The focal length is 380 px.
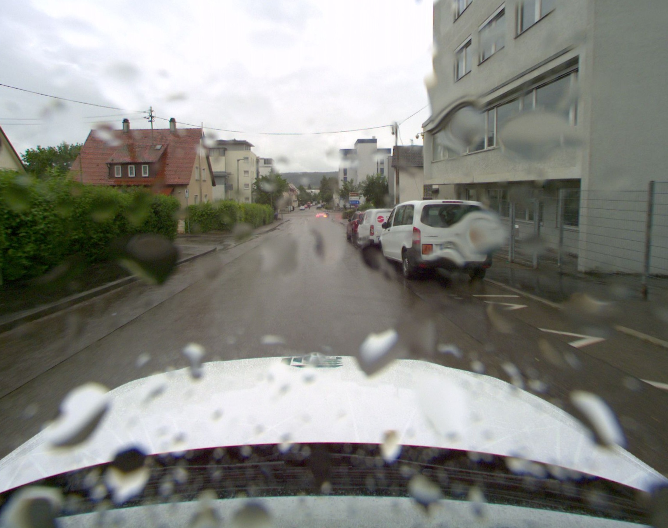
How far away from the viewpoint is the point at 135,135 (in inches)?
1260

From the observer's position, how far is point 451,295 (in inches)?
341

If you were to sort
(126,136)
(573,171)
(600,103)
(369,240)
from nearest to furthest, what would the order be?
(600,103) → (573,171) → (369,240) → (126,136)

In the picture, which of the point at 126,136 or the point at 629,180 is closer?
the point at 629,180

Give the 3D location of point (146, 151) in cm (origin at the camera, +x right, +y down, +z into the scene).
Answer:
(-1658, -968, 3103)

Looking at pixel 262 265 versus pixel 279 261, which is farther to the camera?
pixel 279 261

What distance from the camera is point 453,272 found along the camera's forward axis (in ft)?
28.8

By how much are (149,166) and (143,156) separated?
4.68 feet

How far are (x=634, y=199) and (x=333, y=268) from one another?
837 cm

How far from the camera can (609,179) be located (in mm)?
10858

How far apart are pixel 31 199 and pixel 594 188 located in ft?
46.5

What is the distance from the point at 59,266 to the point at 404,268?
824 cm

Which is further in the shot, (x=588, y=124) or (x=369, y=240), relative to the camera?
(x=369, y=240)

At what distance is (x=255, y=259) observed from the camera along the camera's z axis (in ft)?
43.1

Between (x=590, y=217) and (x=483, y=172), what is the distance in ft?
24.7

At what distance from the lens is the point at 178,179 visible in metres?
30.0

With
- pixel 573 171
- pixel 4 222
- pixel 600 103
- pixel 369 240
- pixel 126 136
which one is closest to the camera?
pixel 4 222

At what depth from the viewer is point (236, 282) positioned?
865 cm

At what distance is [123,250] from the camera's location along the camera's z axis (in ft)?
40.5

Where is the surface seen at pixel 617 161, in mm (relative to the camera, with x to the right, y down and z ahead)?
(7725, -2815, 10703)

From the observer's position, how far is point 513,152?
605 inches

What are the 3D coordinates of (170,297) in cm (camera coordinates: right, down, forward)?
(-322, 64, 727)

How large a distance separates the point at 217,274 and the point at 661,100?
1268 cm
